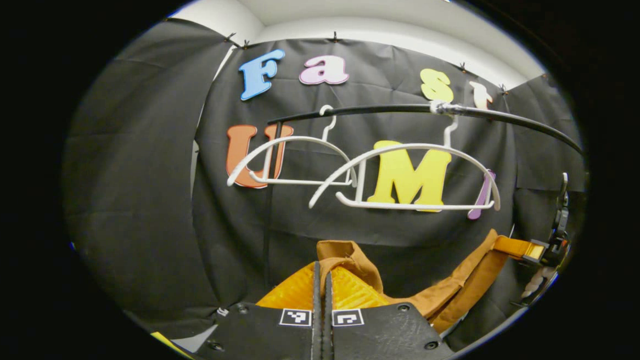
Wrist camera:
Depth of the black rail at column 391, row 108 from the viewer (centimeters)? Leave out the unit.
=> 25.3
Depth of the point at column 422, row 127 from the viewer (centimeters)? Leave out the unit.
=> 59.5
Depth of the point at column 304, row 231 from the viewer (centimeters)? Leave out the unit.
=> 64.2
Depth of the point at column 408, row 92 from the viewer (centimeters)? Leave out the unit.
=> 59.3
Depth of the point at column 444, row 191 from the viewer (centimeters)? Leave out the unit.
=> 58.6
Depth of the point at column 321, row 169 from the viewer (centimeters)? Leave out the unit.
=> 65.6
